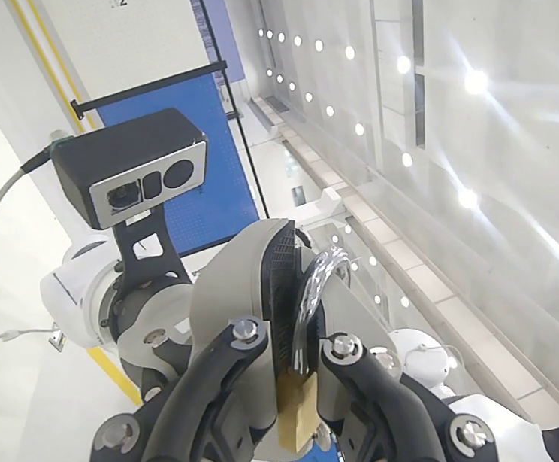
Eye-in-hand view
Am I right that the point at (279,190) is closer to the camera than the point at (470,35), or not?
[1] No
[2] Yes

1

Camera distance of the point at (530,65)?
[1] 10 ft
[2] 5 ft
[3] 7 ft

1

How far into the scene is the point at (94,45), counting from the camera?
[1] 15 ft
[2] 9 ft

2

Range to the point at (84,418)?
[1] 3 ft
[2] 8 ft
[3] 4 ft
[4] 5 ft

4

